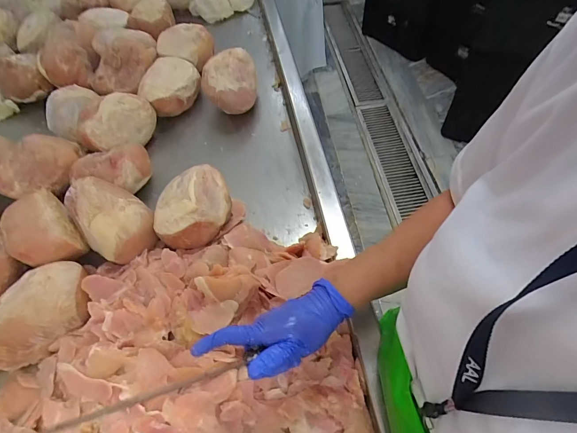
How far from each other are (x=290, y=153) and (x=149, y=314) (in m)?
0.40

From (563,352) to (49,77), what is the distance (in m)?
1.04

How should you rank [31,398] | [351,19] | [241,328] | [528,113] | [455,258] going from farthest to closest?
[351,19] > [31,398] > [241,328] > [455,258] > [528,113]

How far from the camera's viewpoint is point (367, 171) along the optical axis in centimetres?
173.9

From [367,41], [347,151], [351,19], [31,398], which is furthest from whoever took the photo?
[351,19]

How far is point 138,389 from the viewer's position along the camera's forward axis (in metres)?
0.42

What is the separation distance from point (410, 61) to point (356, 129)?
57.9 centimetres

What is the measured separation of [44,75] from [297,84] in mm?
603

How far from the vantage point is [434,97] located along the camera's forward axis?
1923 millimetres

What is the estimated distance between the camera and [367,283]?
39.4cm

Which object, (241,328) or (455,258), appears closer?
(455,258)

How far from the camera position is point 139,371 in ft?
1.42

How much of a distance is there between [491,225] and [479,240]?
13mm

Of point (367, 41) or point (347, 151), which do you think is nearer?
point (347, 151)

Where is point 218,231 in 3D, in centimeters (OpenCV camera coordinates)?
(-11.7, 2.6, 59.1)

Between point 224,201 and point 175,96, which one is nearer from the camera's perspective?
point 224,201

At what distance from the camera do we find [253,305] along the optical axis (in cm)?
51.1

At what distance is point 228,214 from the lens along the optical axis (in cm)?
60.4

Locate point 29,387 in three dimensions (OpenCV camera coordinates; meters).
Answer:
(-0.365, 0.242, 0.496)

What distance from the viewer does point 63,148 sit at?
0.68 meters

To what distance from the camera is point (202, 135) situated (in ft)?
2.53

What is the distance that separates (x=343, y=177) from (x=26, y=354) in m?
1.40

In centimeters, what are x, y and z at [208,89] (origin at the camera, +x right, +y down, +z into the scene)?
(-17.5, -27.6, 76.7)
